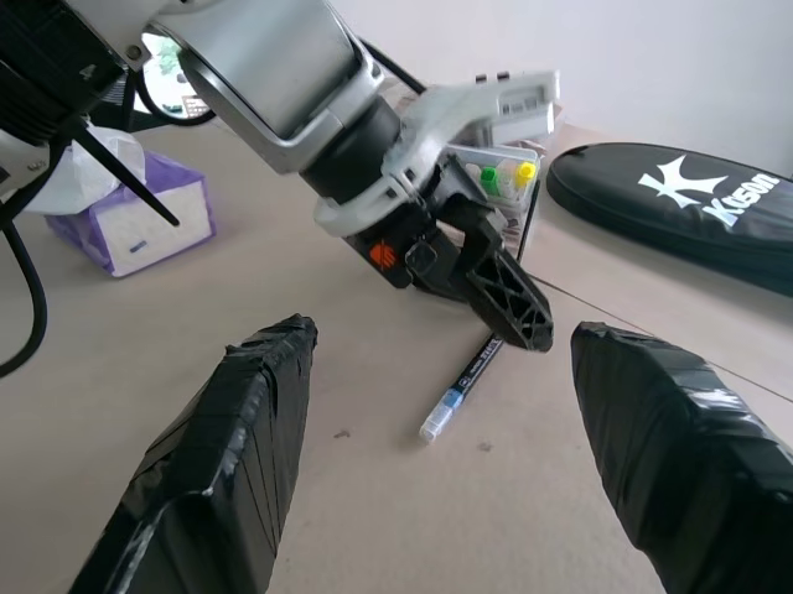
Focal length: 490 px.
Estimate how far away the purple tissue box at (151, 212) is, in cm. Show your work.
True size ≈ 10.1 cm
Endpoints: (87, 253), (205, 178)
Size in the image = sqrt((205 - 87)^2 + (253 - 178)^2) = 140 px
Depth = focal length * true size / size in the image = 490 * 10.1 / 140 = 35.4 cm
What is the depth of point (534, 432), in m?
0.246
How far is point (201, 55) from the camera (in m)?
0.156
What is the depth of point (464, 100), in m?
0.195
